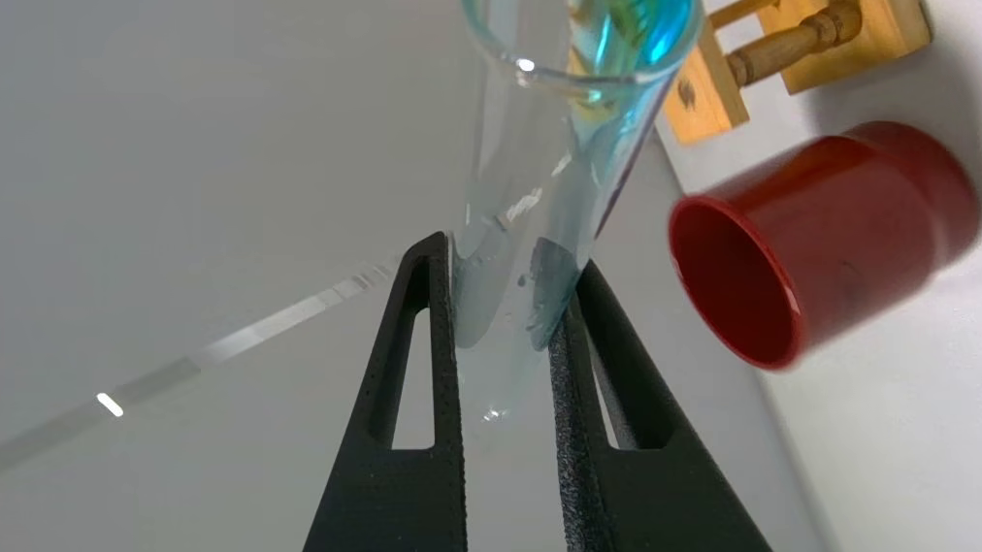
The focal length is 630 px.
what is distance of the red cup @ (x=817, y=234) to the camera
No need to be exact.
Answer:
~23 cm
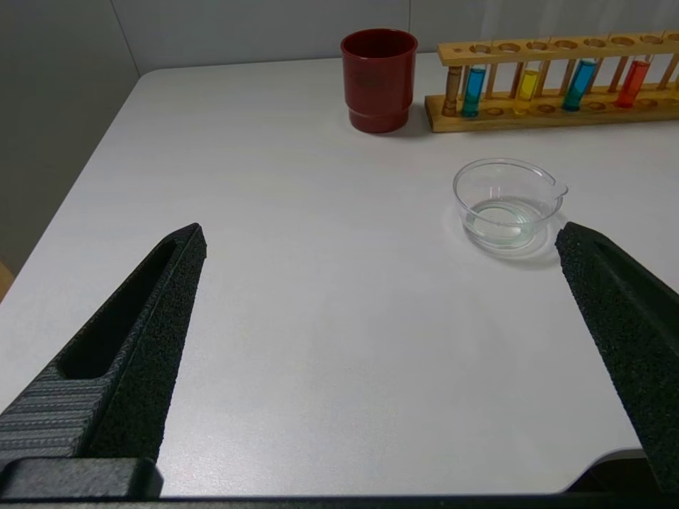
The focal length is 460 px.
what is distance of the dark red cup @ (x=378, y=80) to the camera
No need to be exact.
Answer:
~47 cm
